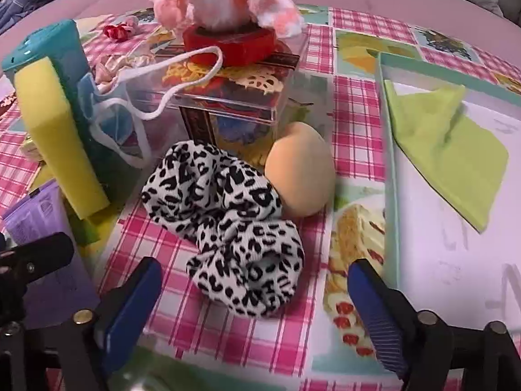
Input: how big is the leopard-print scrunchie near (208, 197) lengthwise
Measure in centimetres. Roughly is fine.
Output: approximately 9 centimetres
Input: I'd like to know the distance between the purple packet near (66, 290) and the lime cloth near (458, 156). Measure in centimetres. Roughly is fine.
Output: approximately 29 centimetres
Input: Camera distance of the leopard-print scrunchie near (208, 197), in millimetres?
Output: approximately 135 millimetres
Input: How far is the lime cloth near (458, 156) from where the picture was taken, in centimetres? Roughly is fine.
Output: approximately 17 centimetres
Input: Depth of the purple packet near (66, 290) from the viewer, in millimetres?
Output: approximately 125 millimetres
